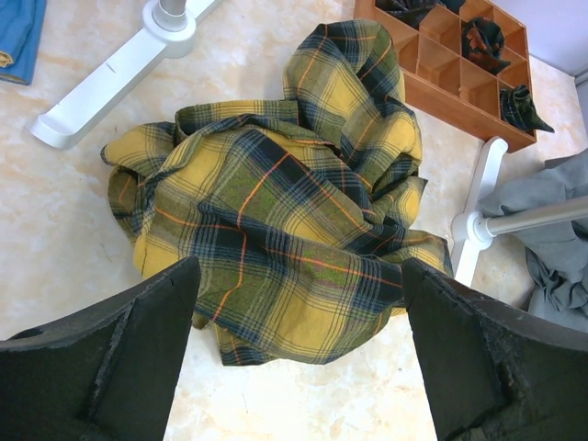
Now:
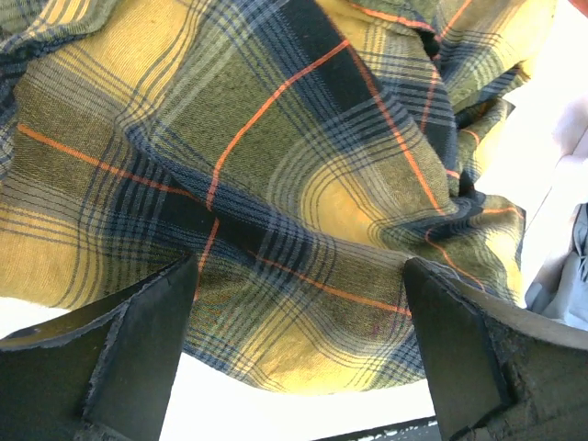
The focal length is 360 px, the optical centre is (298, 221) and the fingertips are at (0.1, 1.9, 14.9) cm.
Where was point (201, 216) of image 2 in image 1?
[236, 237]
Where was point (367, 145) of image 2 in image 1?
[310, 198]
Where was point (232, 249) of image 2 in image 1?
[255, 254]
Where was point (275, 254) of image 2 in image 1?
[273, 243]
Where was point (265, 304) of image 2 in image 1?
[276, 289]
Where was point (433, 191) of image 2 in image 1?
[352, 216]
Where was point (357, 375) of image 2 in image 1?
[334, 319]
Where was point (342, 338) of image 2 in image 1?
[318, 289]
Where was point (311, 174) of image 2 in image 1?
[287, 219]
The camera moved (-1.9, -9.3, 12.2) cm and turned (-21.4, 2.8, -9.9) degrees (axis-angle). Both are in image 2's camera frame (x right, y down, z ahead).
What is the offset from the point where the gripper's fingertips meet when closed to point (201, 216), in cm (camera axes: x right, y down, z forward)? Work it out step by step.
Same point in image 1: (236, 237)
Lens distortion: small
Corrected for the turn = (236, 237) rotated by (21.4, -2.8, 9.9) degrees = (223, 84)
Shift in y = 84 - 216 = -132 px
Pixels from centre = 84 - 221 = -137 px
Depth = (focal length * move down - pixels from centre * move ahead) / shift = (360 * (-9.3) - (-137) * 12.2) / (-132) = (-3348 - (-1671.4)) / (-132) = -1676.6 / (-132) = 12.7 cm
Right of the camera = (x - centre x) * depth / focal length = (201 - 298) * 12.7 / 360 = -3.4 cm
Down from the camera = (y - centre y) * depth / focal length = (216 - 221) * 12.7 / 360 = -0.2 cm
Offset = (right, down, depth) - fingertips = (-3.4, -0.2, 12.7) - (0.1, 1.9, 14.9) = (-3.5, -2.1, -2.2) cm
Between the fingers? no
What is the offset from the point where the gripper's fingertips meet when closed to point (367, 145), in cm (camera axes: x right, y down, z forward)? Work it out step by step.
Same point in image 1: (310, 198)
Lens distortion: small
Corrected for the turn = (310, 198) rotated by (21.4, -2.8, 9.9) degrees = (309, 55)
Shift in y = 55 - 145 = -90 px
Pixels from centre = 55 - 221 = -166 px
Depth = (focal length * move down - pixels from centre * move ahead) / shift = (360 * (-9.3) - (-166) * 12.2) / (-90) = (-3348 - (-2025.2)) / (-90) = -1322.8 / (-90) = 14.7 cm
Right of the camera = (x - centre x) * depth / focal length = (367 - 298) * 14.7 / 360 = 2.8 cm
Down from the camera = (y - centre y) * depth / focal length = (145 - 221) * 14.7 / 360 = -3.1 cm
Offset = (right, down, depth) - fingertips = (2.8, -3.1, 14.7) - (0.1, 1.9, 14.9) = (2.7, -5.0, -0.2) cm
Between the fingers? no
